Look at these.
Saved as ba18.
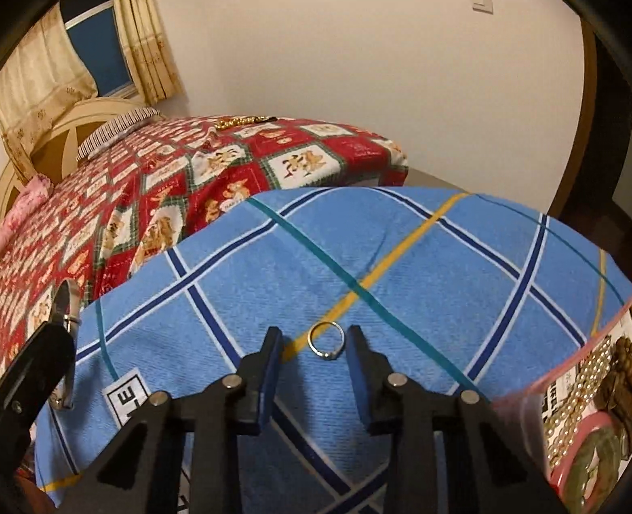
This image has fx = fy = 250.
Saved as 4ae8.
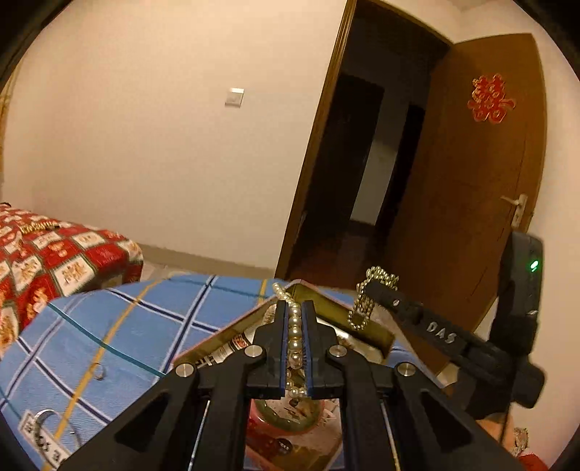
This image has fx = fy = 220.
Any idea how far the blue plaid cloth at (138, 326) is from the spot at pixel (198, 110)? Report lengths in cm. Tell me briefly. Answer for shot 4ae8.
Straight line: 116.2cm.
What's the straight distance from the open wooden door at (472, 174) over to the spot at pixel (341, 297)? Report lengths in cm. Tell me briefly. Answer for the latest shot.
Roughly 109.5cm in a straight line.
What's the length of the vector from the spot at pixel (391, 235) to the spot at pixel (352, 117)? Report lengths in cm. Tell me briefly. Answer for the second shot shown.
About 178.1cm.
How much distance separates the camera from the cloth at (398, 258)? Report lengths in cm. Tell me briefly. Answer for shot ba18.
14.4cm.
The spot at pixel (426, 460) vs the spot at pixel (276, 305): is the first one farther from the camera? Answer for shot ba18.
nope
